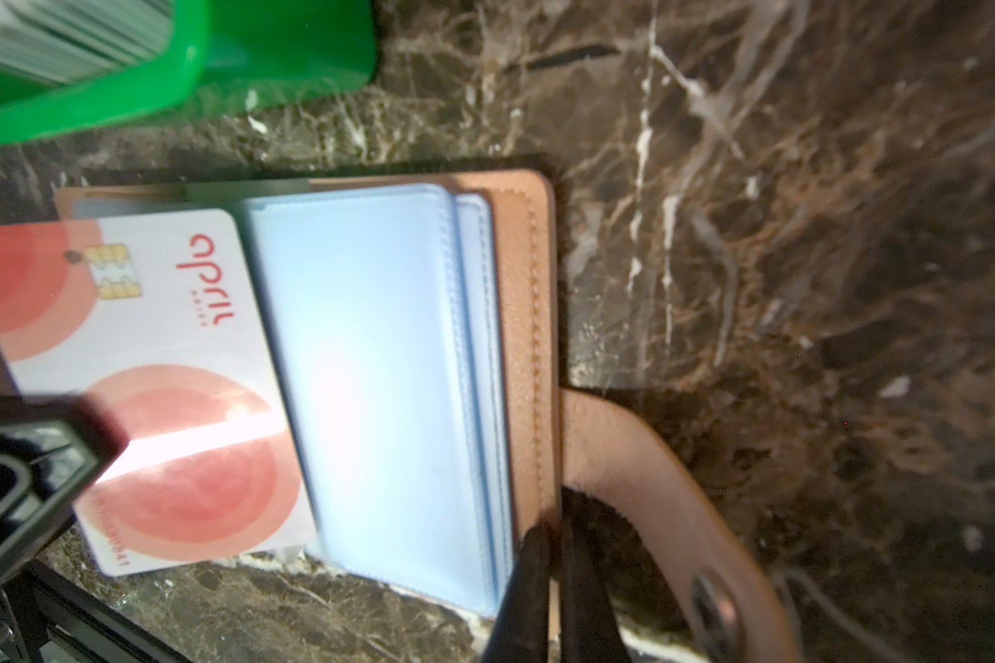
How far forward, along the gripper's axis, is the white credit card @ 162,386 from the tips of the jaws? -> roughly 10 mm
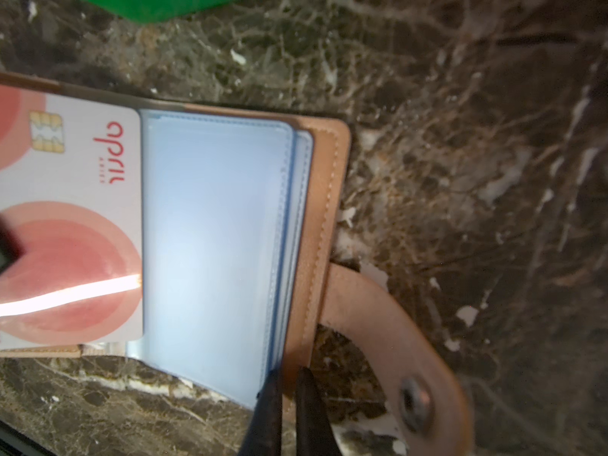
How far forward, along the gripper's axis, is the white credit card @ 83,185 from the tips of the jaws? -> roughly 20 mm
